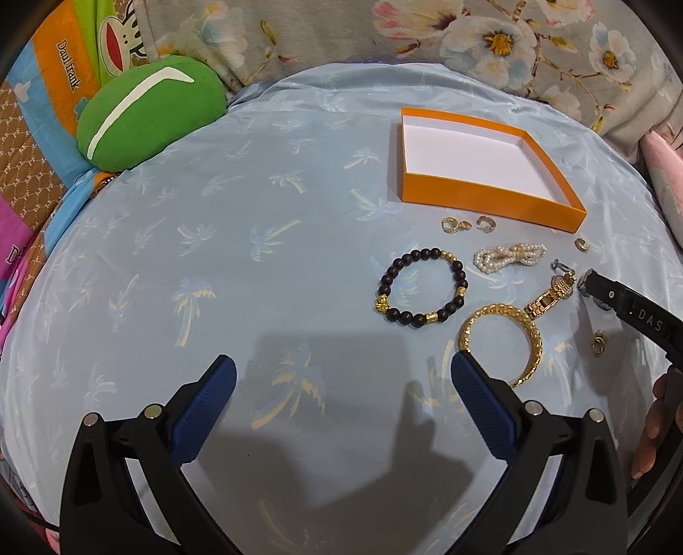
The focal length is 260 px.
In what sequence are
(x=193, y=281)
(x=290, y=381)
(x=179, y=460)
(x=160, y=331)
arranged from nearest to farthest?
(x=179, y=460)
(x=290, y=381)
(x=160, y=331)
(x=193, y=281)

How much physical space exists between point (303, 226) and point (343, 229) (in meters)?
0.034

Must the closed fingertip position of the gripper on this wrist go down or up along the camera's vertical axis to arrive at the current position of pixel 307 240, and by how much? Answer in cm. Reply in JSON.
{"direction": "up", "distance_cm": 6.4}

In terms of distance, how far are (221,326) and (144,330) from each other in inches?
2.90

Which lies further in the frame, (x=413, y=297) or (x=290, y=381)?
(x=413, y=297)

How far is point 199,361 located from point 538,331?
23.1cm

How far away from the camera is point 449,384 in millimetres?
132

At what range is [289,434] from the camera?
12.0 cm

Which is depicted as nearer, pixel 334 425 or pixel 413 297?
pixel 334 425

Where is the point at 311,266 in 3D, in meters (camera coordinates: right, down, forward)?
(-0.022, -0.008, 0.188)

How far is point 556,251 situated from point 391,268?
17.1 centimetres

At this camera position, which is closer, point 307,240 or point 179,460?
point 179,460

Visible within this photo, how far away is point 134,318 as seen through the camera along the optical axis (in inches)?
6.53

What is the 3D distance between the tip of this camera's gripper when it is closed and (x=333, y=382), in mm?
25

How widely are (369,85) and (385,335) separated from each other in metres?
0.466

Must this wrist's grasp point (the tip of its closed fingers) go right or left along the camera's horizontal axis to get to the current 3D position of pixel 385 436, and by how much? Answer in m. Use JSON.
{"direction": "right", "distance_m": 0.023}

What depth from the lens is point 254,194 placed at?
250 millimetres

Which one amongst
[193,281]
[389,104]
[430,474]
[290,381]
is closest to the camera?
[430,474]

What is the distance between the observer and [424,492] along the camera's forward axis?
95mm

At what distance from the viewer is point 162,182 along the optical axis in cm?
29.8

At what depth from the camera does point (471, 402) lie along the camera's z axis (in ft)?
0.282

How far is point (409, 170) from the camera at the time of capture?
0.262 m

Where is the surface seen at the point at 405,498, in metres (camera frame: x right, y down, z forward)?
(0.032, 0.112, 0.095)

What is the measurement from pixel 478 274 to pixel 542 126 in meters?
0.430

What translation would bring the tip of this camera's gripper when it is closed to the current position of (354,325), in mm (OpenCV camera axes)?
(8, -6, 28)

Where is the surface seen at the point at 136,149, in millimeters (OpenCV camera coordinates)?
(-395, -247, 347)

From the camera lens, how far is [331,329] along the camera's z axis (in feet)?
0.516
